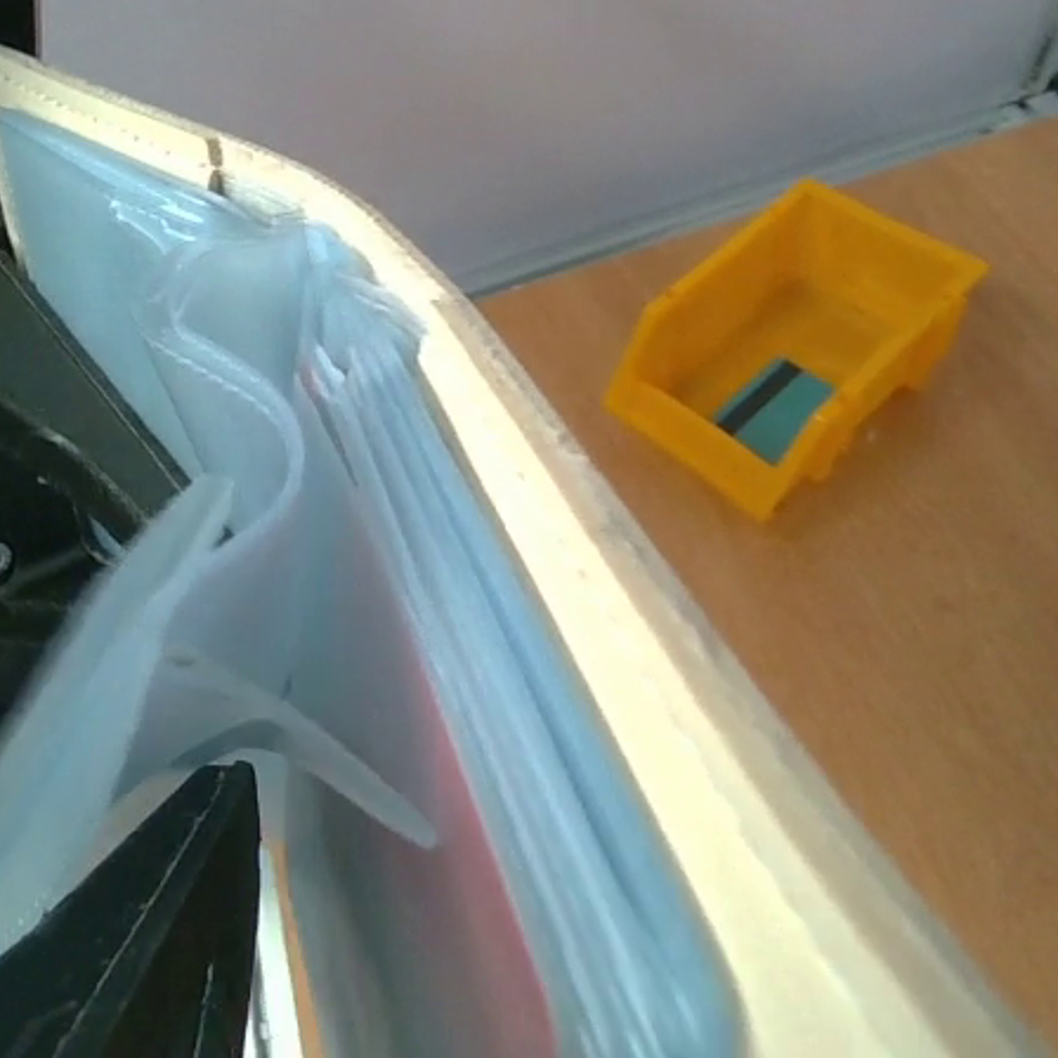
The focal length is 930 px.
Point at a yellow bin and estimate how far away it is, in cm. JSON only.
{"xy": [799, 341], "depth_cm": 58.2}
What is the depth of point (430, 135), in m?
0.622
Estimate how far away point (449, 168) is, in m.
0.647
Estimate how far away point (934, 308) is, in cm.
48.4
